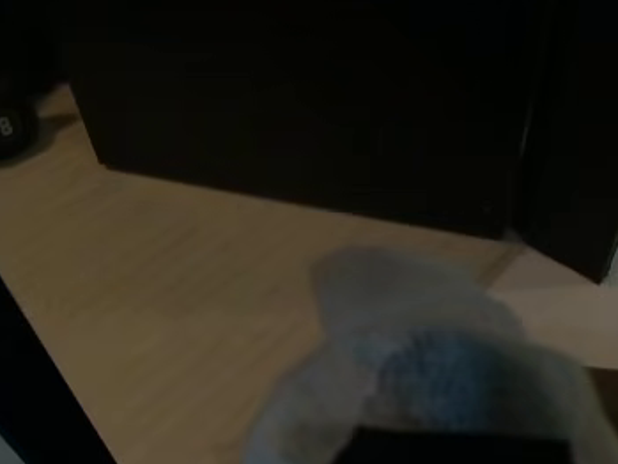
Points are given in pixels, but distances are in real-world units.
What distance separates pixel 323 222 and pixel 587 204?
0.399m

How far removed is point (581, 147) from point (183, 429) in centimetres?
62.4

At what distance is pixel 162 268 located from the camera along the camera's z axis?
108.6 centimetres

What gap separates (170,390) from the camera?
929 mm

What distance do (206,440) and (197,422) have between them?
28 millimetres

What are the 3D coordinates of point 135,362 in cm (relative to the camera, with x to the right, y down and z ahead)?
(-23.6, 17.8, 96.5)

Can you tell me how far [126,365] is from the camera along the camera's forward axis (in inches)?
37.86

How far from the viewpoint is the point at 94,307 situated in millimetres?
1039

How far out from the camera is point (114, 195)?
1214mm

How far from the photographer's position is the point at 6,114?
1233 mm

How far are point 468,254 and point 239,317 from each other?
1.155 ft

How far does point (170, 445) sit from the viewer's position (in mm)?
873

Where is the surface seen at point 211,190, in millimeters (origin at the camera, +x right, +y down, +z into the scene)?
(-162, -66, 1200)

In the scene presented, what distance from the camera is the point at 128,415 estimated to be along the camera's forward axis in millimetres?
909

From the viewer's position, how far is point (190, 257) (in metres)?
1.096

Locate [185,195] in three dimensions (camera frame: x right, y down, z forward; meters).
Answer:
(-0.205, -0.058, 1.199)
